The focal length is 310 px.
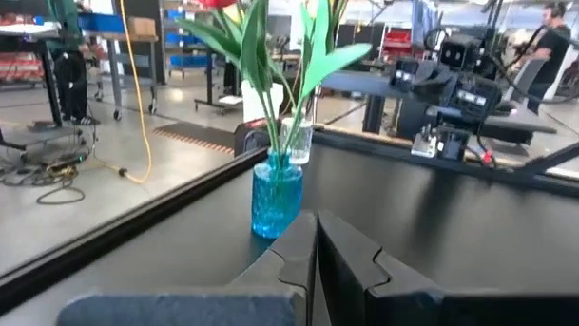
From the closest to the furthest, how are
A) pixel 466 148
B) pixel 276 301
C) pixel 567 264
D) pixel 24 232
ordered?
pixel 276 301 → pixel 567 264 → pixel 466 148 → pixel 24 232

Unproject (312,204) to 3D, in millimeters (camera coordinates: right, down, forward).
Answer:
(36, 65, 479)

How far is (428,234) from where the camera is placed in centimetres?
42.5

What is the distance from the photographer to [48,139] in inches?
109.54

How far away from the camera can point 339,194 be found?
522mm

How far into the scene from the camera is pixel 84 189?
7.251 ft

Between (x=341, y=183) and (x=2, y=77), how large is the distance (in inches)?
224.03

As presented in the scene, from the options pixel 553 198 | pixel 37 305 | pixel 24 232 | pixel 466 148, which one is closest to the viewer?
pixel 37 305

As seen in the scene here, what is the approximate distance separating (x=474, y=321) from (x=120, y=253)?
1.243ft

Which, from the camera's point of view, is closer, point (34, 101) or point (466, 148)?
point (466, 148)

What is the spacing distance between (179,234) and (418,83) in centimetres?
42.7

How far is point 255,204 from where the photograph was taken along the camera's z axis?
383mm

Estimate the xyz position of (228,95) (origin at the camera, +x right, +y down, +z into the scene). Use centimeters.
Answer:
(-99.3, -110.1, 504.4)

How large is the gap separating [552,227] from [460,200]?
0.132 m

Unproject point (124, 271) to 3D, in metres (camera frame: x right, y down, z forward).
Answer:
(-0.172, 0.113, 0.315)

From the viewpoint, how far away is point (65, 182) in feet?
7.478

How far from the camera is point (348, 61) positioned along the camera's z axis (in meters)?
0.243

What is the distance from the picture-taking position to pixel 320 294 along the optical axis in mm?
308

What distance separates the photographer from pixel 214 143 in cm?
333.7

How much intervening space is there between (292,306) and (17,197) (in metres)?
2.730

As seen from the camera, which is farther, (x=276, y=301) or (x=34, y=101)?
(x=34, y=101)

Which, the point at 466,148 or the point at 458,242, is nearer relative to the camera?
the point at 458,242

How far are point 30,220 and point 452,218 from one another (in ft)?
7.429
